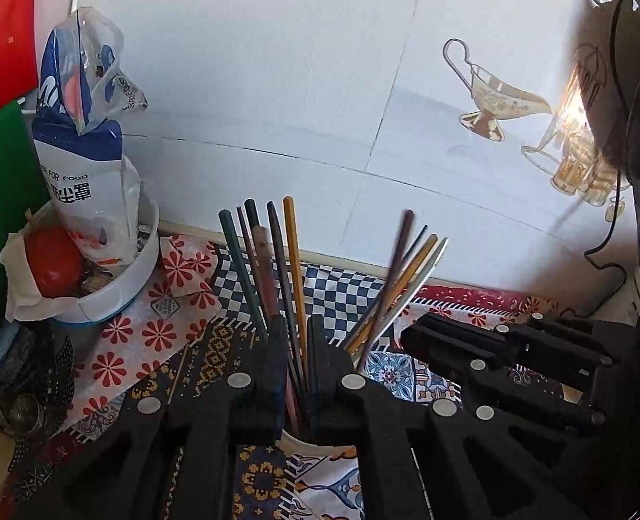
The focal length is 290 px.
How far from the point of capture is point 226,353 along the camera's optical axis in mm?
310

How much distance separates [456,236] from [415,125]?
155mm

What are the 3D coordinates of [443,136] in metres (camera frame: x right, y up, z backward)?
(0.121, 0.117, -0.249)

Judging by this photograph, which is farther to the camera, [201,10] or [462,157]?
[462,157]

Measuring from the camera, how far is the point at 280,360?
3.58 inches

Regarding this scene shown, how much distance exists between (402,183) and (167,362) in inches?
12.76

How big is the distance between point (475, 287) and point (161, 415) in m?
0.434

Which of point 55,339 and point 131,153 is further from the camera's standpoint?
point 131,153

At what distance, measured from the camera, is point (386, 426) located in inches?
2.47

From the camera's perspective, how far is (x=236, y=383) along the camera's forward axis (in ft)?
0.253

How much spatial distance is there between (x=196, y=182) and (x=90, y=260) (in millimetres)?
152

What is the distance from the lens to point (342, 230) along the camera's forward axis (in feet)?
1.148

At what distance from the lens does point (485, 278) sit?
1.277ft

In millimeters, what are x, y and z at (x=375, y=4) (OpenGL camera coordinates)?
(49, 203, -165)

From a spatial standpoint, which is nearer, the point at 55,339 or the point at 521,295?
the point at 55,339

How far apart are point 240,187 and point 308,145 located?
0.308ft

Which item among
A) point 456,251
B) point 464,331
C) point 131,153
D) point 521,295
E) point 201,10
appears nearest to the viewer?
point 464,331

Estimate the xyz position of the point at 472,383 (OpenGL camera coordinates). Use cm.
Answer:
(6.2, -5.0, -10.0)

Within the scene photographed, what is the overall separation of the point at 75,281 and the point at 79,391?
0.116 metres

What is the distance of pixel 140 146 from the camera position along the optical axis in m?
0.276

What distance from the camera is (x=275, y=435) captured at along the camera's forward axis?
6.9 cm

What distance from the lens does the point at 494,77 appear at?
7.64 inches

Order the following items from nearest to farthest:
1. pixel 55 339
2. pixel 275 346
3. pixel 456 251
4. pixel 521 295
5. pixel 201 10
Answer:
1. pixel 275 346
2. pixel 201 10
3. pixel 55 339
4. pixel 456 251
5. pixel 521 295
